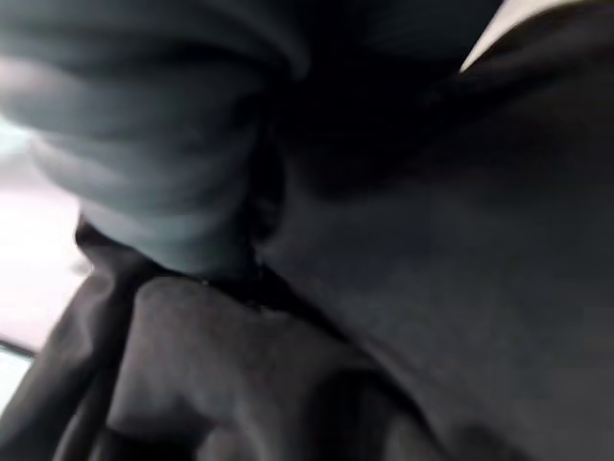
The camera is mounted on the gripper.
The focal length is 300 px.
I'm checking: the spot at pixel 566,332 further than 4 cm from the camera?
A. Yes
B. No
A
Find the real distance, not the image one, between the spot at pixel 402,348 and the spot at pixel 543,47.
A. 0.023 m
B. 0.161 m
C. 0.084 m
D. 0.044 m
C
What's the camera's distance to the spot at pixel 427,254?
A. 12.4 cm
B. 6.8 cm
B
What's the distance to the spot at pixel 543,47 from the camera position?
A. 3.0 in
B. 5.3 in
A
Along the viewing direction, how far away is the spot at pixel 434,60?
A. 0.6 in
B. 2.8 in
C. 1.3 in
B
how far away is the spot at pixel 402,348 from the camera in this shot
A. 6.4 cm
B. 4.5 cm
A
